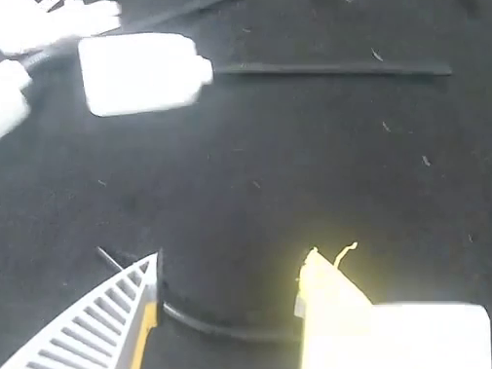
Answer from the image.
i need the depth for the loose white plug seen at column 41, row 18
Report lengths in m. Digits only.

0.207

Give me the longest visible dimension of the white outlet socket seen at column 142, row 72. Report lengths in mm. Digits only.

62

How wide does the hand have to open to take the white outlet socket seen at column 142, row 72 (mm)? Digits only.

36

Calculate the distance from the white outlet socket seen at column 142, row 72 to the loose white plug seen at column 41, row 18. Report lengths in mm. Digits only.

54

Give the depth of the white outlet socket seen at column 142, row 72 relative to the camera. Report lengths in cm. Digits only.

20.3

